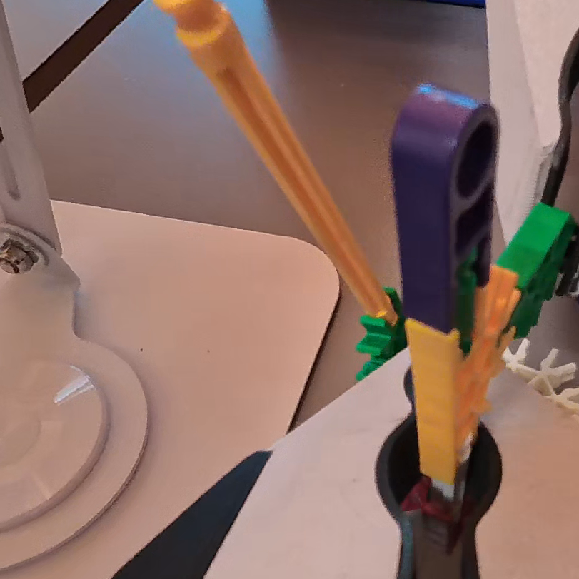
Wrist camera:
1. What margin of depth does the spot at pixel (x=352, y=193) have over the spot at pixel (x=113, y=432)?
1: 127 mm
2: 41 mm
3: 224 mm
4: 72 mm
4: 72 mm
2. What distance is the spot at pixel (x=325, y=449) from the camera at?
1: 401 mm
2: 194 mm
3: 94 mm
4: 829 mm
3: 94 mm
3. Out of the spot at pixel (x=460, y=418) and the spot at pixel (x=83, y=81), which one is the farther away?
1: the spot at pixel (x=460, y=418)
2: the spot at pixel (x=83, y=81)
2: the spot at pixel (x=83, y=81)
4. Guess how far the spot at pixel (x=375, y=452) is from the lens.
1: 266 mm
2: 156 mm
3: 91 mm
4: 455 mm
3: 91 mm
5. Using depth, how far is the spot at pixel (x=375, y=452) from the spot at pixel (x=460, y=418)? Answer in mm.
16 mm.
